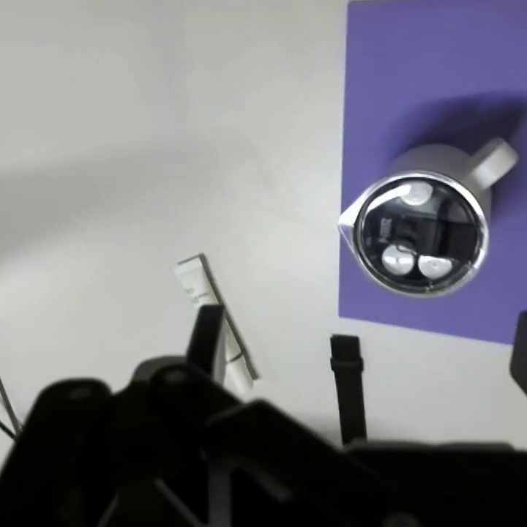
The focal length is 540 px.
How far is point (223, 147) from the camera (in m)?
0.474
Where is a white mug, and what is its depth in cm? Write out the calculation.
Position in the image: (416, 222)
Edge pixels: (373, 279), (509, 145)
Size in pixels = √((509 − 373)² + (279 − 145)²) = 191 px
Actual size ≈ 11.7 cm
Depth = focal length × actual size ÷ size in pixels = 540 × 11.7 ÷ 191 = 33.1 cm
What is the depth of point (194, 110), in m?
0.472
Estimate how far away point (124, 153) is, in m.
0.515
